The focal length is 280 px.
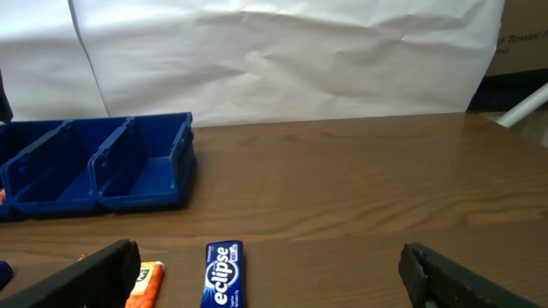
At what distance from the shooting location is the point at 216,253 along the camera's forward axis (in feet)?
0.920

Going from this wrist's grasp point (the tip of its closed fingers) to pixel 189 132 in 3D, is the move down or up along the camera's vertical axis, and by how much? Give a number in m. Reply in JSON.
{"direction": "up", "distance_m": 0.069}

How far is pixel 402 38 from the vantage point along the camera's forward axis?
55.2cm

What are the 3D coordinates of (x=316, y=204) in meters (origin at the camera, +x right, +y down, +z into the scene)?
(0.059, 0.065, 0.379)

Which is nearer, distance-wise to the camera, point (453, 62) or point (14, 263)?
point (14, 263)

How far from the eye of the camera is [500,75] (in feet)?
2.183

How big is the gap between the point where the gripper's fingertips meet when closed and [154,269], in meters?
0.225

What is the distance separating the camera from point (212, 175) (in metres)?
0.448

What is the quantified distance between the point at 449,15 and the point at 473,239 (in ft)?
1.453

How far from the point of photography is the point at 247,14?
19.92 inches

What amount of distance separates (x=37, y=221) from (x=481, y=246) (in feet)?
1.784

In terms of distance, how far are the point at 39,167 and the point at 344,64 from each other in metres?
0.540

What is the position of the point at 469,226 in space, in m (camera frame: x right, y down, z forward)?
(0.238, 0.084, 0.336)

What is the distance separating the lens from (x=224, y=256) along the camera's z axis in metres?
0.278

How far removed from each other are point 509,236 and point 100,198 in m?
0.486

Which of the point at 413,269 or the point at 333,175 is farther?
the point at 333,175

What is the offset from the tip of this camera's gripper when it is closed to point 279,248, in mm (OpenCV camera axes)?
(8, 72, 215)

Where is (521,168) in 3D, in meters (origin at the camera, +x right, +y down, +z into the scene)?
(0.398, 0.018, 0.445)

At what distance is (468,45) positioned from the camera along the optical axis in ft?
1.868

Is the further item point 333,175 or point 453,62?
point 453,62

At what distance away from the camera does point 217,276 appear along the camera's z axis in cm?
25.8

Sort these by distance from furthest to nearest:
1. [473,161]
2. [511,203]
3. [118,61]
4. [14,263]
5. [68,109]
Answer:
[68,109], [118,61], [473,161], [511,203], [14,263]

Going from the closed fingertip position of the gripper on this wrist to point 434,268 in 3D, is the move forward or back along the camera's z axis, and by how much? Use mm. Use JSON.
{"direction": "back", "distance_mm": 19}

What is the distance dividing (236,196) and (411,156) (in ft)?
1.009

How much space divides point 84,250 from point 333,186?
0.327 m

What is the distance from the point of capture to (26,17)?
477mm

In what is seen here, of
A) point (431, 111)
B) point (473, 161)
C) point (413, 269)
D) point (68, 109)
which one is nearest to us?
point (413, 269)
